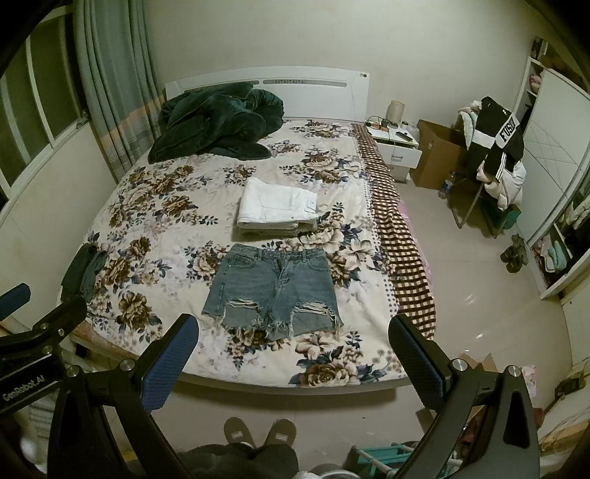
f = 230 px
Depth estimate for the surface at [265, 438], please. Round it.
32 inches
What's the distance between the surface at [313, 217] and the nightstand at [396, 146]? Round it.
52 inches
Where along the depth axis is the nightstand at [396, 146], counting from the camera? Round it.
64 inches
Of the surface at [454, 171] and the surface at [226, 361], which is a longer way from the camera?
The surface at [454, 171]
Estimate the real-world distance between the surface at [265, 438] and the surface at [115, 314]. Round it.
35 inches
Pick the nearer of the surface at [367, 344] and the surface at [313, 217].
The surface at [367, 344]
